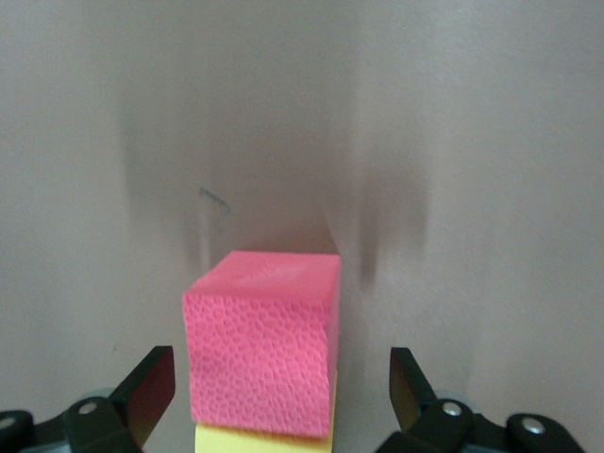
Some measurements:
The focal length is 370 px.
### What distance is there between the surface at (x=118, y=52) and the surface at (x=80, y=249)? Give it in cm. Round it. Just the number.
11

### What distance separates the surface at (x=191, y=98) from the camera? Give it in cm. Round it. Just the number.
19

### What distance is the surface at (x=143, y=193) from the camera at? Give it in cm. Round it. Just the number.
20

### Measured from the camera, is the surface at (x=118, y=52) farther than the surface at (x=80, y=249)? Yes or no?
No

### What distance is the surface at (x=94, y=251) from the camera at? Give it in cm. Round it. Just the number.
21

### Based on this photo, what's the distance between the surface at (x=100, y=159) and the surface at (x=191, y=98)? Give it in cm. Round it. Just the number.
6

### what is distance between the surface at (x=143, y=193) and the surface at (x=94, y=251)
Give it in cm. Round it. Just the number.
5

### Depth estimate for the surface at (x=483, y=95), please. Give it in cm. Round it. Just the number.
17

